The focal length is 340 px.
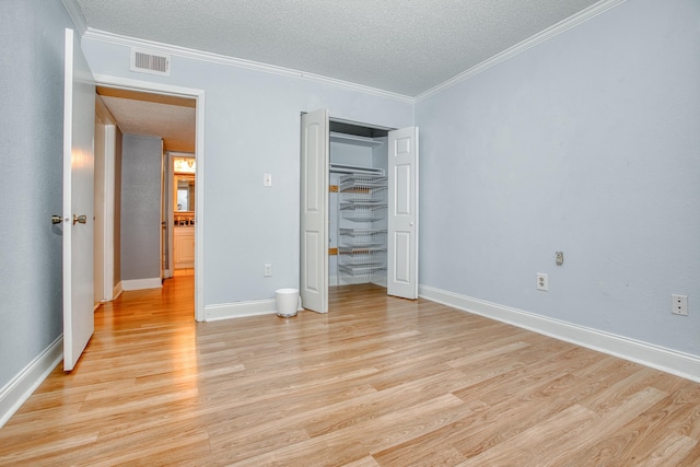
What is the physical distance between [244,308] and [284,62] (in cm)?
244

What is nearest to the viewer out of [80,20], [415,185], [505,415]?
[505,415]

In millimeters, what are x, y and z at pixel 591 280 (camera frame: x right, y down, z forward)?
(1769, 345, 2463)

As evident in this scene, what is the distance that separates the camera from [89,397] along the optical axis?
172 cm

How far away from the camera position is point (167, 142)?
5422 mm

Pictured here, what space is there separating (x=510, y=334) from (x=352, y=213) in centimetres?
301

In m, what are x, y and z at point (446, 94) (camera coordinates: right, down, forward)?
(1.09, -1.56, 3.76)

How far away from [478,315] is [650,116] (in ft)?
6.70

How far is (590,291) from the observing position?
2.47 metres

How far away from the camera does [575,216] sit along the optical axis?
8.36 feet

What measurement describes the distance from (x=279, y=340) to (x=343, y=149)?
3455 millimetres

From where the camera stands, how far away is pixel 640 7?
218 centimetres

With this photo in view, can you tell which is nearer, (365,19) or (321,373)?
(321,373)

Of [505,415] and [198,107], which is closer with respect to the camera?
[505,415]

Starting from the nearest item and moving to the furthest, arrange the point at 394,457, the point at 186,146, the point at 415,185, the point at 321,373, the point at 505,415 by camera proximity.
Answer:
the point at 394,457 → the point at 505,415 → the point at 321,373 → the point at 415,185 → the point at 186,146

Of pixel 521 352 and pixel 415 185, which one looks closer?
pixel 521 352

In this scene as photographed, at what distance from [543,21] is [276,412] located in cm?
324

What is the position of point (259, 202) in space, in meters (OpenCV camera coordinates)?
(-0.90, -0.30, 3.34)

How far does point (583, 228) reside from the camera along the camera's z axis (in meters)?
2.50

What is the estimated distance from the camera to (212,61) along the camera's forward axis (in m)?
3.13

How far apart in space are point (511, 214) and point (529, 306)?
2.70 feet

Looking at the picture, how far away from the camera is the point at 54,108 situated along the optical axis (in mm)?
2160

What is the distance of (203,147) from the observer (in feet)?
10.1
